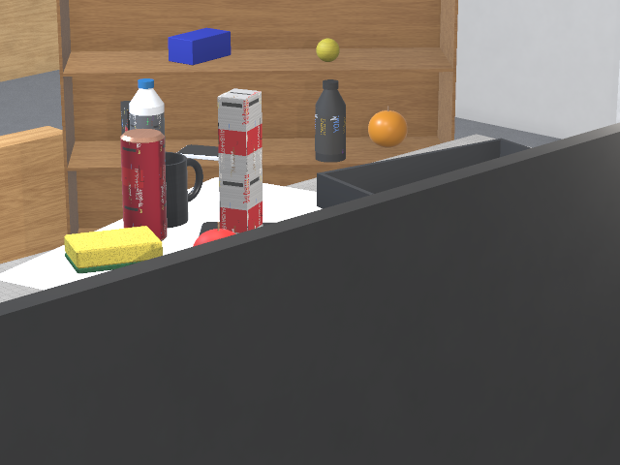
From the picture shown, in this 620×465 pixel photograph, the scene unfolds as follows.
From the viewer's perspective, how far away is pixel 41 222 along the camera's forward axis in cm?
337.8

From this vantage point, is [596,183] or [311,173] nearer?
[596,183]

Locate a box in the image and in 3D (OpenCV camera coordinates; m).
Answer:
(240, 160), at (-0.080, -0.084, 1.941)

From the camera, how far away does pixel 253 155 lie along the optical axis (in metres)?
1.954

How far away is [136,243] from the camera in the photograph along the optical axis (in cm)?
195.3

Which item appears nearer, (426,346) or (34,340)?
(34,340)

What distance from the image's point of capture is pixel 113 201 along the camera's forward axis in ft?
10.904

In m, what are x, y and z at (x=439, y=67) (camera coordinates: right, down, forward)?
(0.239, -0.305, 3.096)

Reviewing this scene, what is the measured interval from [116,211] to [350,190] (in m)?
1.291

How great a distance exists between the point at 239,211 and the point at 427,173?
1.302ft

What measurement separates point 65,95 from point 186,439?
1.940 metres

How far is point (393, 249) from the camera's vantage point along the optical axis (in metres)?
1.338

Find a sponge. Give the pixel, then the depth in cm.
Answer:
[110,248], 194.0 cm

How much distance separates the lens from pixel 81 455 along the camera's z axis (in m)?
1.156

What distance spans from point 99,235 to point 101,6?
1305 mm

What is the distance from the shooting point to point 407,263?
1.354m

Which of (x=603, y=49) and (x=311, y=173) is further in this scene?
(x=603, y=49)

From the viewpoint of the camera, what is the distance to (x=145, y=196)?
2.013m

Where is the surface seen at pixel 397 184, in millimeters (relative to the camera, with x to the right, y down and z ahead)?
(117, -64, 2246)
